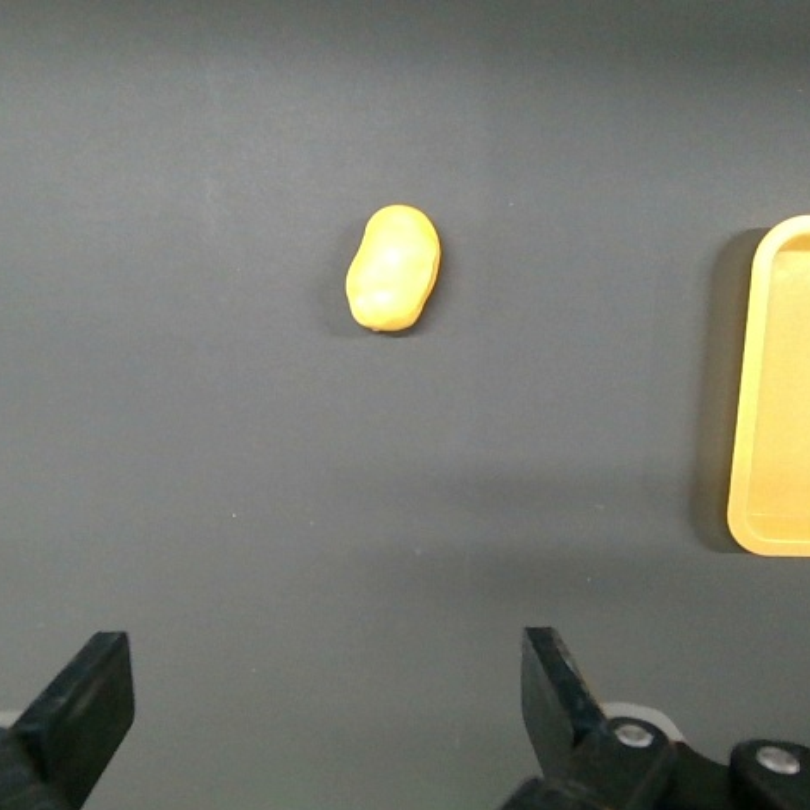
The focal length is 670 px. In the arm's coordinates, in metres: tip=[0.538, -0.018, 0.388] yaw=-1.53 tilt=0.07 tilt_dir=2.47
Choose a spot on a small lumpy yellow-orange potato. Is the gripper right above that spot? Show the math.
Small lumpy yellow-orange potato: at (393, 267)
Going straight down, the gripper lands at: (381, 428)
Error right in the image ≈ 0.013 m
Error up in the image ≈ 0.126 m
Image right, in the arm's axes = (cos(yaw), sin(yaw)) = (cos(-1.53), sin(-1.53)) = (0.041, -0.999)
Image up, in the arm's axes = (-sin(yaw), cos(yaw)) = (0.999, 0.041)
Move = error right * image right + error up * image up = 0.013 * (0.041, -0.999) + 0.126 * (0.999, 0.041) = (0.126, -0.008) m
New position = tip + move = (0.538, -0.018) + (0.126, -0.008) = (0.664, -0.026) m
Distance to move = sqrt(0.126^2 + (-0.008)^2) = 0.126 m
Lined up (within 0.02 m)? 0.126 >= 0.02, so no
